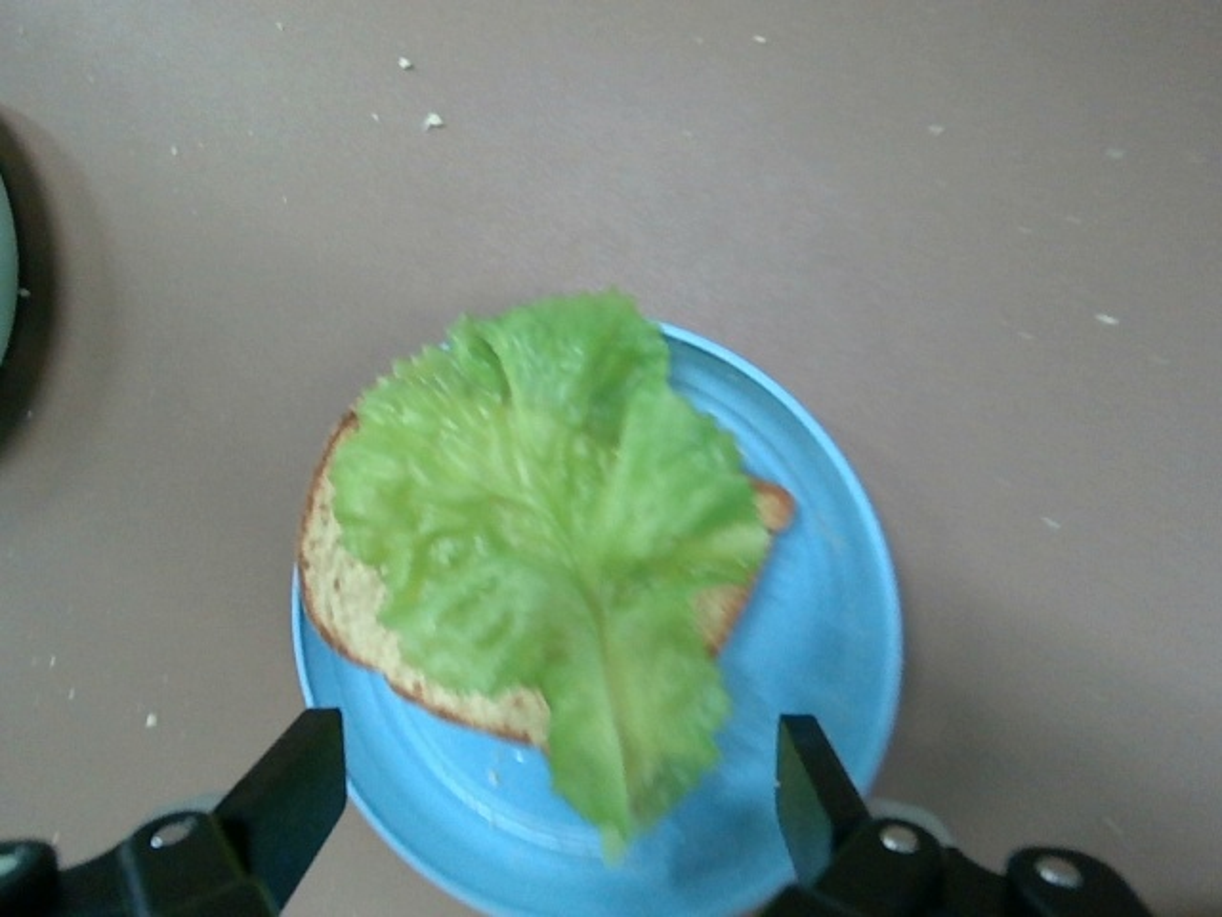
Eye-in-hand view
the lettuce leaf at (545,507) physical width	10.6 centimeters.
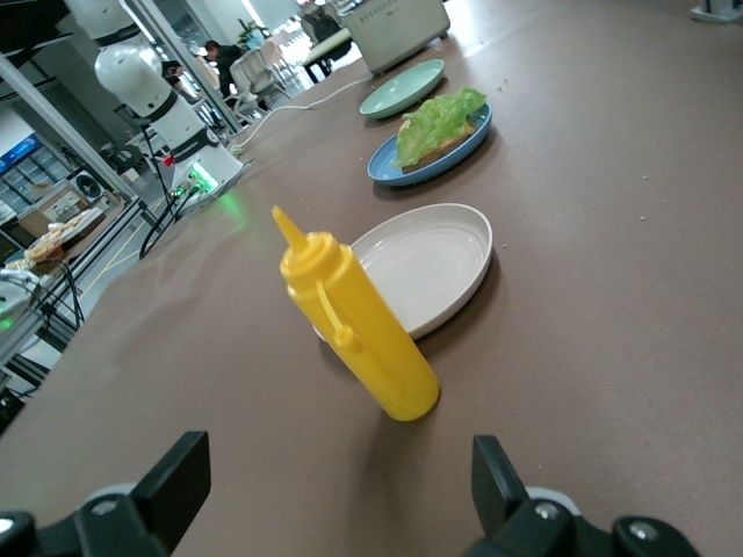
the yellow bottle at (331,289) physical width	4.3 centimeters.
